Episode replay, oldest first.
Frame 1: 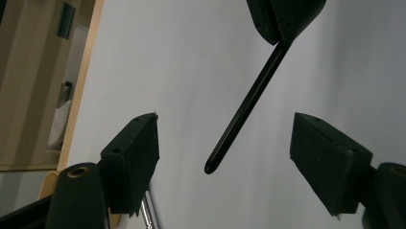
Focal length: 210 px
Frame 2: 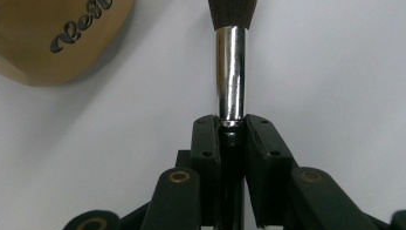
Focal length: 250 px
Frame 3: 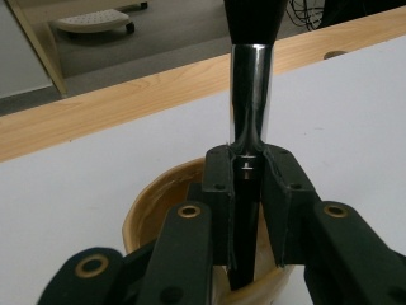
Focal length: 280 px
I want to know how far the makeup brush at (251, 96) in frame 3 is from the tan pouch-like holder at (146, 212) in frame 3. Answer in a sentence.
That's roughly 7.3 cm.
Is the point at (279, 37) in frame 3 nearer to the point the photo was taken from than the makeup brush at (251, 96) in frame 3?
Nope
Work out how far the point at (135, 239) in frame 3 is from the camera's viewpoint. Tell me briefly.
9.7 cm or so.
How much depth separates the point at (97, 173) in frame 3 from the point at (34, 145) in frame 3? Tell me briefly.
5.2 cm more distance.
